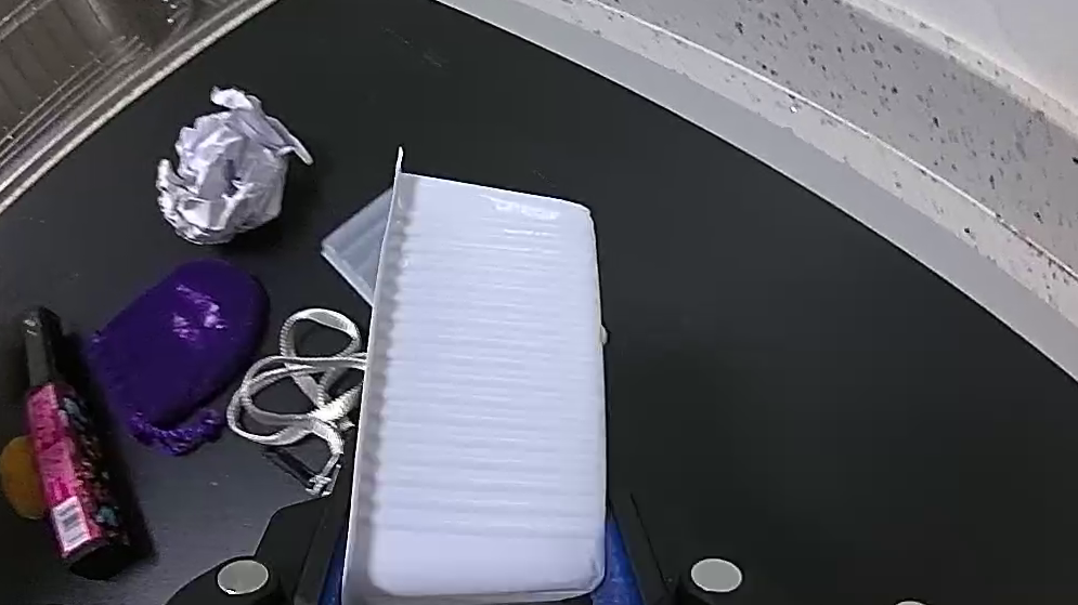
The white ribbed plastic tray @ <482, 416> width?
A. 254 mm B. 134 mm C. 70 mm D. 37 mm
D.

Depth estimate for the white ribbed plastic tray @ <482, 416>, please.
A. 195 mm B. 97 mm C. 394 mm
B.

